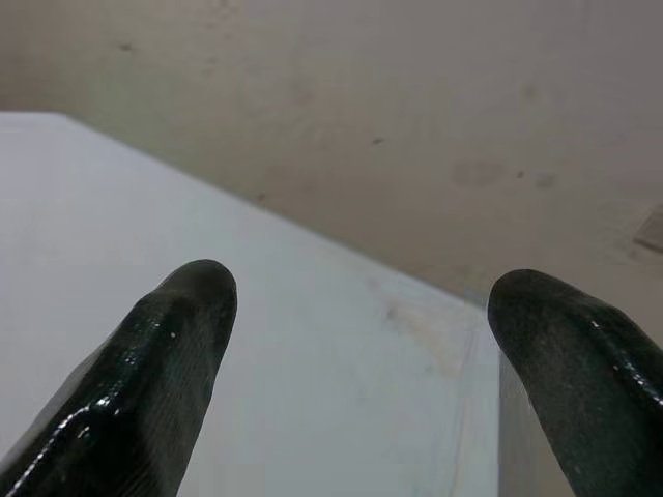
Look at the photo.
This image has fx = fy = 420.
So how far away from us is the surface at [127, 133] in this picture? 90.2cm
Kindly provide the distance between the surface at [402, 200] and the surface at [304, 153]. 20.5cm
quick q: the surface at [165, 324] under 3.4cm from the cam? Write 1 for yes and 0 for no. 0
